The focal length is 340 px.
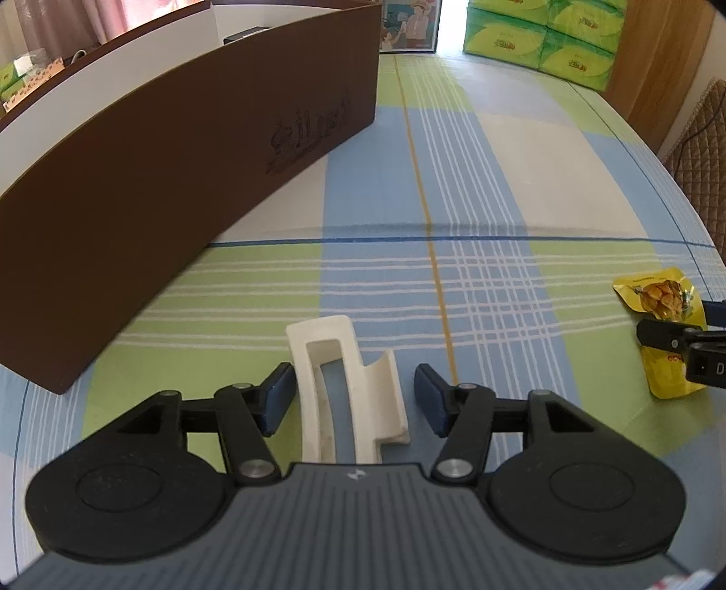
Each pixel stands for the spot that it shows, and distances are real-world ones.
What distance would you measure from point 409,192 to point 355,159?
0.184ft

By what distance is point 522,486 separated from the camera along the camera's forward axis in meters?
0.05

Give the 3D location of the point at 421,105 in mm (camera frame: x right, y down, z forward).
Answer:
(67, -190, 312)

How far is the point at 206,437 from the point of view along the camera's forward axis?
0.476 feet

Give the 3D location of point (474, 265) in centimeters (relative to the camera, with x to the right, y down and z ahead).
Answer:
(7.4, -1.5, 20.5)

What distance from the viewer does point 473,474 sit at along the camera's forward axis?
0.06 m

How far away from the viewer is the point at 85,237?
0.12 metres

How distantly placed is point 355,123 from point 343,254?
0.14 m

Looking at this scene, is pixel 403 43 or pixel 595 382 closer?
pixel 595 382

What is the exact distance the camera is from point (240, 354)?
0.567 feet

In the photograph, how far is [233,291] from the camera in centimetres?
19.5

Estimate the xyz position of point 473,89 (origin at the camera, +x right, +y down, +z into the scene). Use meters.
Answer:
(0.142, -0.242, 0.344)

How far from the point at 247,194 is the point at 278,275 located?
0.06 metres

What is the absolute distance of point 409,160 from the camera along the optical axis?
0.26 metres

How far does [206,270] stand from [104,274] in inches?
2.70

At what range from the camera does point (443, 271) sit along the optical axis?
20.3cm

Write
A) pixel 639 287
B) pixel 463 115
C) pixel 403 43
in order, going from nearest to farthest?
pixel 639 287
pixel 463 115
pixel 403 43

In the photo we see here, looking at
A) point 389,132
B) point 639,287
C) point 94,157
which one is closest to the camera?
point 94,157

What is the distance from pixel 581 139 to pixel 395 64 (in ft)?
0.83

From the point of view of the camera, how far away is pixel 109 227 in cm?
13.6

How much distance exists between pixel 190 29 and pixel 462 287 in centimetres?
40.6

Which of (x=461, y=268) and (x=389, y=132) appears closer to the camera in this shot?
(x=461, y=268)

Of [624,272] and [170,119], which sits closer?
[170,119]
